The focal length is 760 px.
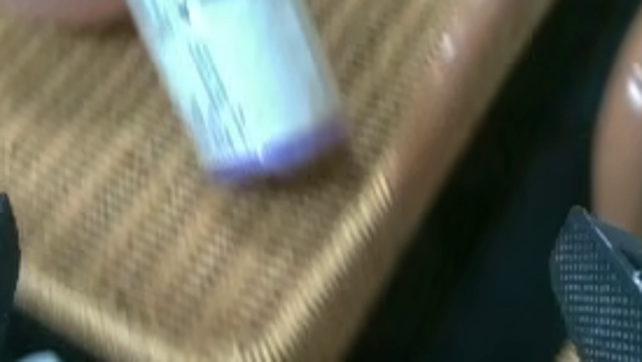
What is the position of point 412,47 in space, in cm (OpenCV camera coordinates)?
(4.1, -6.0, 36.6)

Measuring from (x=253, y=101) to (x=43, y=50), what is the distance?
0.170 metres

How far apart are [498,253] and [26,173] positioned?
21.9 cm

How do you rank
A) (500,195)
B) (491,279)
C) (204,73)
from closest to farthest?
(204,73)
(491,279)
(500,195)

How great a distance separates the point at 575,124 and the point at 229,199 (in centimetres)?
15.2

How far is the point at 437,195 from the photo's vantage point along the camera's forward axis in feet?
1.096

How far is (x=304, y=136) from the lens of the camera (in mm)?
291

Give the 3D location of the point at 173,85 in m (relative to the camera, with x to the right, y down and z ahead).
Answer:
(-0.057, -0.036, 0.293)

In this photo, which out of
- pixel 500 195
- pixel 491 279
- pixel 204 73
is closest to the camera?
pixel 204 73

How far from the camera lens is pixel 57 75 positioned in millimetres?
385

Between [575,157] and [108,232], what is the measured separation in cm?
20.3

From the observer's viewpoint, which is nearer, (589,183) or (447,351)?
(447,351)

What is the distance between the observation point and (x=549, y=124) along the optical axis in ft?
1.138

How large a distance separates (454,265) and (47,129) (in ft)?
0.671

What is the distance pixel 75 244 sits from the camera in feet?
1.086

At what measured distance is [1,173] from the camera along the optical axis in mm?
356

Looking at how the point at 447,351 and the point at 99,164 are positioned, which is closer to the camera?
the point at 447,351

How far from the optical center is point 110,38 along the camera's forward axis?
0.394 m

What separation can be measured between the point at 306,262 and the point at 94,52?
0.554ft

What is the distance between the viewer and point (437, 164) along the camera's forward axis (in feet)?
0.950

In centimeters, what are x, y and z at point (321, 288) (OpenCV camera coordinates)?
(0.0, 3.4, 24.2)

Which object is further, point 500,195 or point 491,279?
point 500,195

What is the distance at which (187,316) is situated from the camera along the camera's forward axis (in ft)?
1.005
